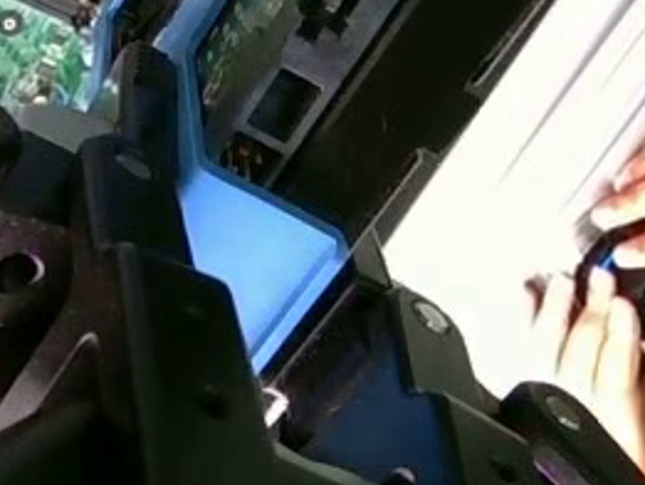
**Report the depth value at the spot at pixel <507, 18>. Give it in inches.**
5.3 in

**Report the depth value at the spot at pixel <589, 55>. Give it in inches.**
19.5 in

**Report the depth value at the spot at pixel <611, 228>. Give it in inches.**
20.8 in

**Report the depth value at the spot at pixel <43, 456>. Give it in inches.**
3.1 in

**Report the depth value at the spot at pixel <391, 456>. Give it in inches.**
4.4 in

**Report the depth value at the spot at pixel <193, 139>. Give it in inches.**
5.4 in

